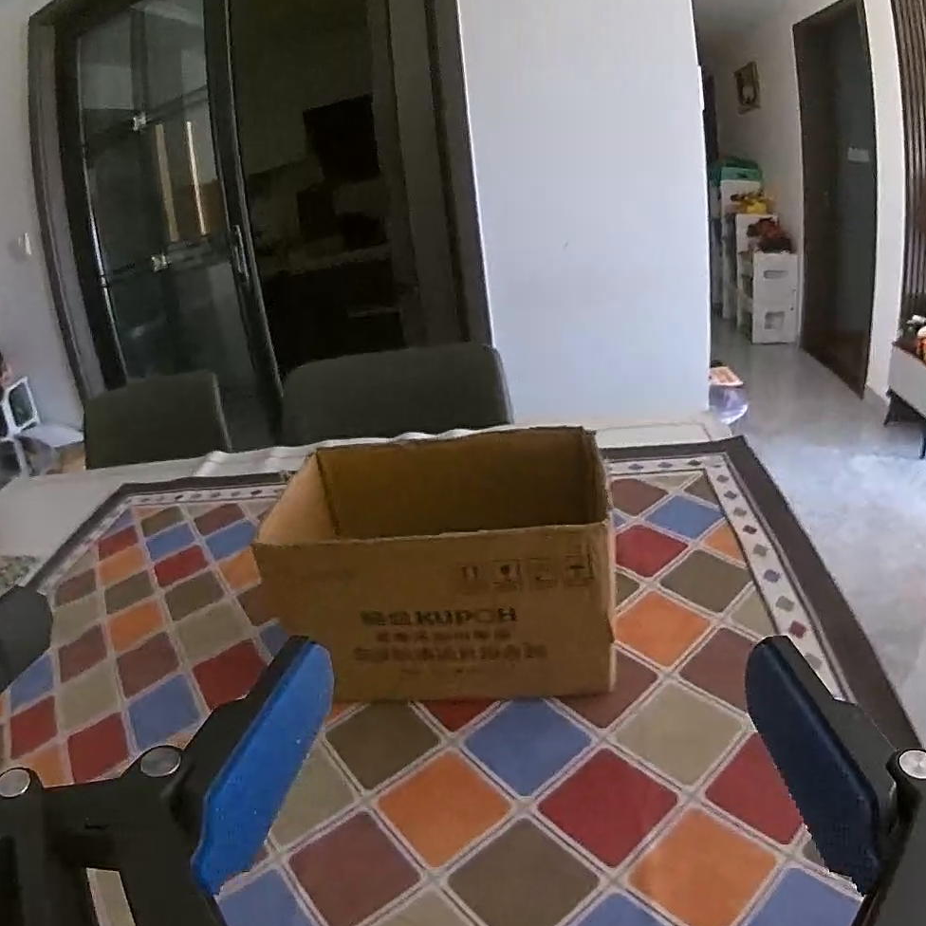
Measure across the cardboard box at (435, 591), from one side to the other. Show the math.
True span ≈ 20.2 cm
Edges: (428, 439), (440, 698)
Apparent span = √((440 − 428)² + (698 − 439)²) = 259 px
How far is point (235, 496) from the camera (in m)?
0.738
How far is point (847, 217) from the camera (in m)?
2.801
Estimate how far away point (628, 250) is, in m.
1.441
